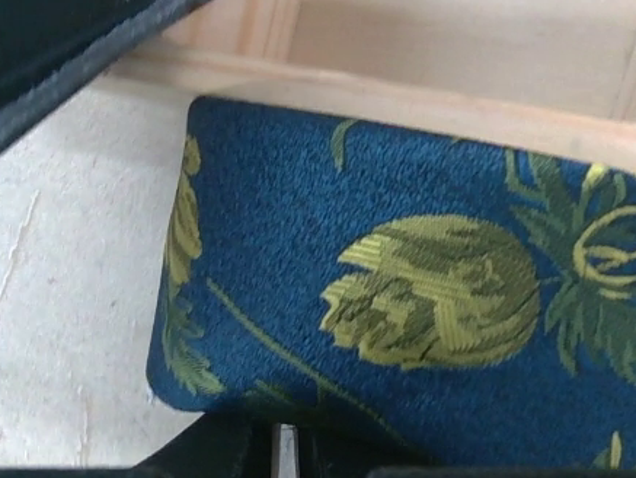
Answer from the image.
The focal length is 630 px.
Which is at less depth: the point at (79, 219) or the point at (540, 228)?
the point at (540, 228)
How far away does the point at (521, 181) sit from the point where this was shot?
around 8.4 cm
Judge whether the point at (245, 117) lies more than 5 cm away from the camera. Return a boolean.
true
